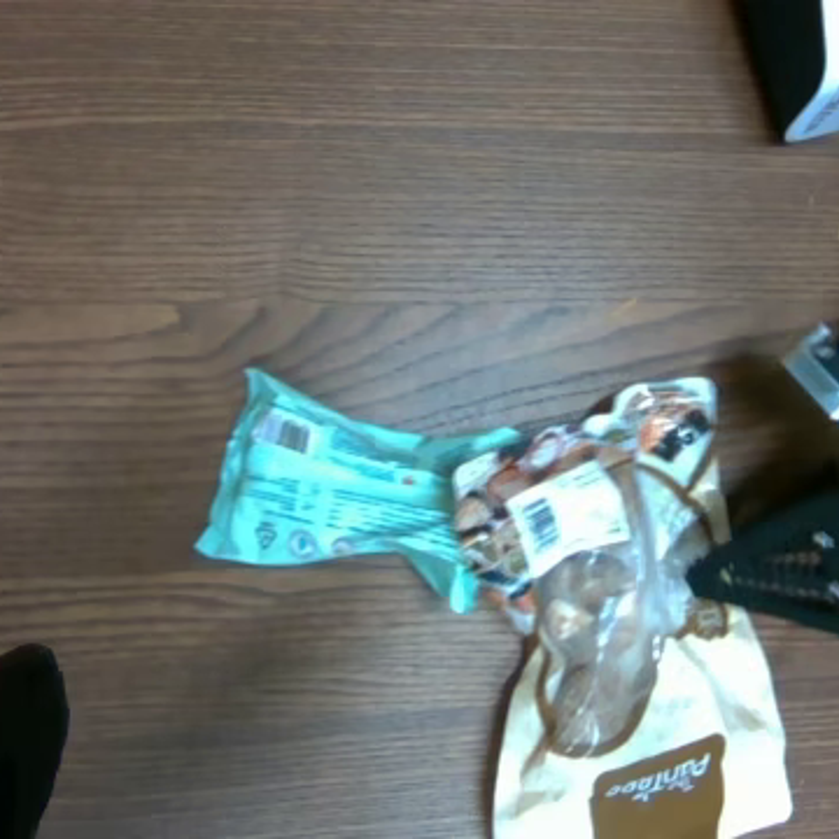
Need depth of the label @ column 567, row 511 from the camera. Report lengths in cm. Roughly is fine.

Roughly 35 centimetres.

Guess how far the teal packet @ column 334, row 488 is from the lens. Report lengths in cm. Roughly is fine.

Roughly 33 centimetres.

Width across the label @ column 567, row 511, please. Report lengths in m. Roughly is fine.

Probably around 0.03 metres.

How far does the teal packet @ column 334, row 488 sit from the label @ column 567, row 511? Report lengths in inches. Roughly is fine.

Somewhere around 4 inches.

